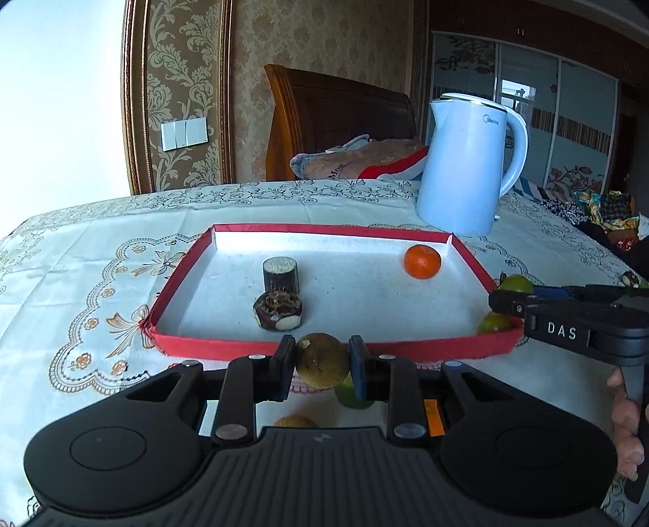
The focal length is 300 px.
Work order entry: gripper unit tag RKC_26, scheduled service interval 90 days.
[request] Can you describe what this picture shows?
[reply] A black gripper reaches toward a round brown item beside a shallow white tray with a red rim, on a table with other produce and a light blue kettle, with a bed in the background.
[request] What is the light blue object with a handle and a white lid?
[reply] A kettle
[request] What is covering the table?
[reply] A pale, patterned tablecloth
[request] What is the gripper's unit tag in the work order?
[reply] The gripper's unit tag is RKC_26.
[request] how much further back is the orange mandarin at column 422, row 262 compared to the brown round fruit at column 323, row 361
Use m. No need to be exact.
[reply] 0.19 metres
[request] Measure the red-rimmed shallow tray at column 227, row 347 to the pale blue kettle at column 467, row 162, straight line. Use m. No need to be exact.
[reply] 0.44 metres
